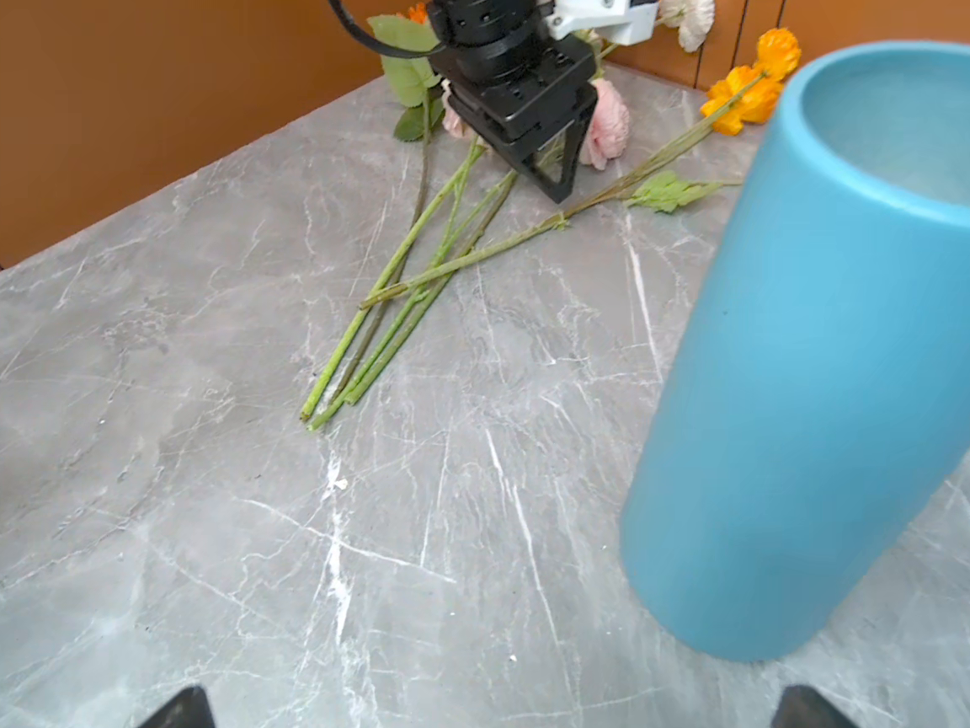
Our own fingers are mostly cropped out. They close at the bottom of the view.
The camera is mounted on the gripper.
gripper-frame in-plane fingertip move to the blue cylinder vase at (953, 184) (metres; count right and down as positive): [+0.124, -0.065]
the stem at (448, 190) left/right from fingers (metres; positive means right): -0.033
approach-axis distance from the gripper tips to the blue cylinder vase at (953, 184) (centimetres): 9.4
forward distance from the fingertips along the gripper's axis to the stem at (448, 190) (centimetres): 44.6
